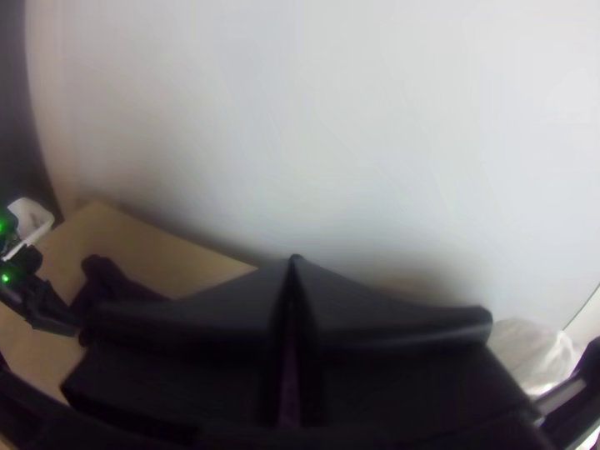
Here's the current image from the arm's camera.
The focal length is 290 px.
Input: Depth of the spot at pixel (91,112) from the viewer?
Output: 0.690 m
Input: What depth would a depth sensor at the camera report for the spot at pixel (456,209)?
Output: 0.503 m
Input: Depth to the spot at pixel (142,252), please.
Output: 0.596 m
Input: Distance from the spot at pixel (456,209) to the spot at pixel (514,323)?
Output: 0.261 m
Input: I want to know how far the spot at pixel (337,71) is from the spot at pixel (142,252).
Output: 0.570 m
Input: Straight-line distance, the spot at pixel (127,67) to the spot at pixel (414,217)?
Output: 0.775 m
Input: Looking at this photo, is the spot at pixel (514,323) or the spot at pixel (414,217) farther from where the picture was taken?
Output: The spot at pixel (414,217)
